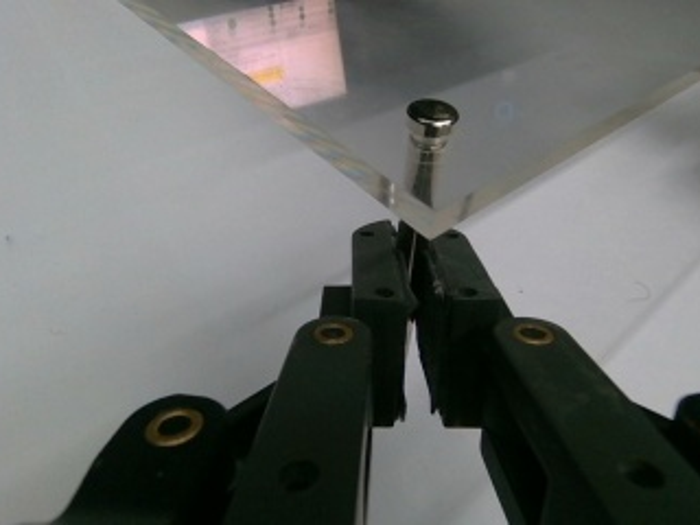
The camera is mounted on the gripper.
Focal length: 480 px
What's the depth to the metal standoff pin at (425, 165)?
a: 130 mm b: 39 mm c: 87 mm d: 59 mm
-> c
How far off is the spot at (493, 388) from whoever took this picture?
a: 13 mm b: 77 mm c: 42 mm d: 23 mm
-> b
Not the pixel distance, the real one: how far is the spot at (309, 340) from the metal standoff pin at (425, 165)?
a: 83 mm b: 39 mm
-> b
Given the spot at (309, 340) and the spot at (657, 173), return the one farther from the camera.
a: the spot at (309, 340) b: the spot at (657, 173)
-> b
